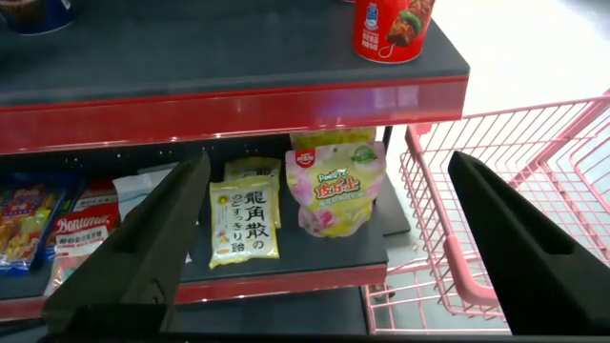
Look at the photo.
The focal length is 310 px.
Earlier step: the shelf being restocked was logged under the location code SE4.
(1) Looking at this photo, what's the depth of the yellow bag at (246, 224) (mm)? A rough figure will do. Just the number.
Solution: 650
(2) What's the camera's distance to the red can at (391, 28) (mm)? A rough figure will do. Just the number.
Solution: 267
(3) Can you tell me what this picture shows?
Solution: It shows an open black gripper in front of dark shelves with red edges that hold packaged snacks and a red can, next to a pink wire basket.
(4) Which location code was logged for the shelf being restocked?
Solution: The shelf was logged under the location code SE4.
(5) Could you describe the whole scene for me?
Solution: Two dark shelves with red front edges fill most of the view, with a red can on the upper one and several colourful snack packets on the lower one. A pink wire basket or cart stands on the right against a pale background. The black jaws of a gripper reach in from both sides.
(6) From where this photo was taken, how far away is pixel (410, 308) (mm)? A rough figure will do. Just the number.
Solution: 990
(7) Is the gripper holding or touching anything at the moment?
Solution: No, the gripper's jaws are open and not holding anything.
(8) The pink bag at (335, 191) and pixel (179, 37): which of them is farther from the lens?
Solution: pink bag at (335, 191)
